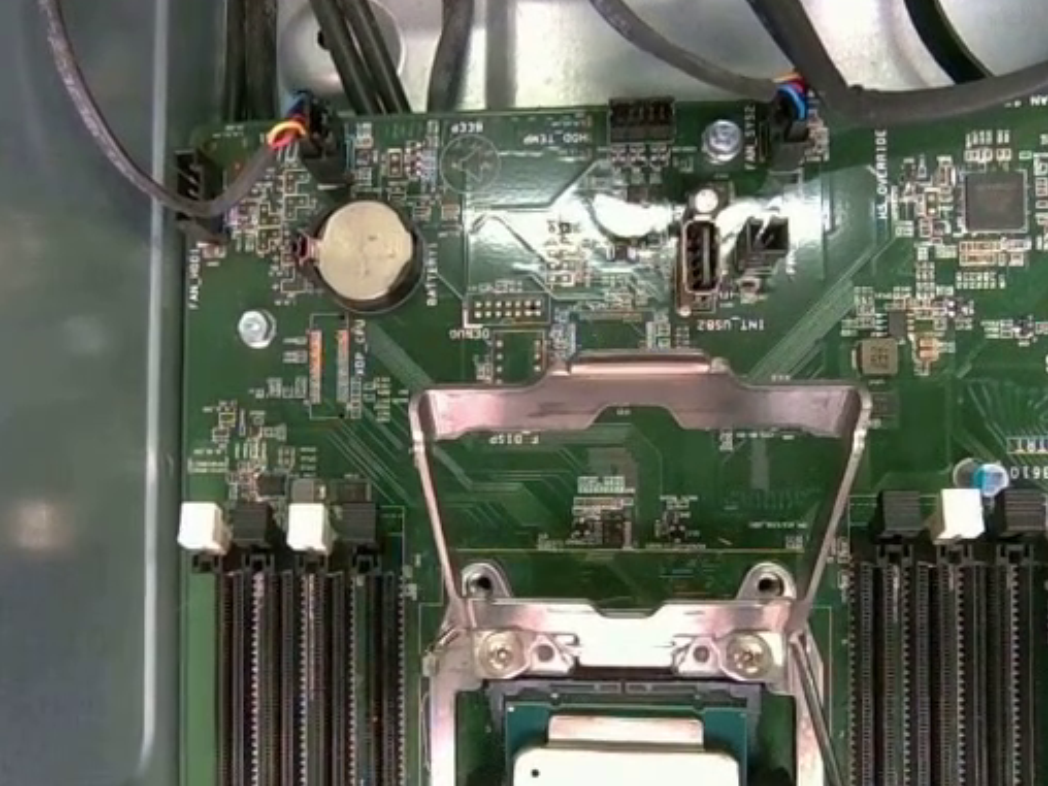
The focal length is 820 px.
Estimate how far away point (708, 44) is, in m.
0.18
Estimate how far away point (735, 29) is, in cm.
17.5
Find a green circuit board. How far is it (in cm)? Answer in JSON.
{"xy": [933, 279], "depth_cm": 15.7}
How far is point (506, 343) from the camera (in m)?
0.16
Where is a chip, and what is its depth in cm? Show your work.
Position in the image: (991, 194)
Edges: (964, 202), (1026, 202)
Size in the image = 1026 - 964 = 62 px
Physical size ~ 1.2 cm
Distance = focal length * physical size / size in the image = 820 * 1.2 / 62 = 15.9 cm
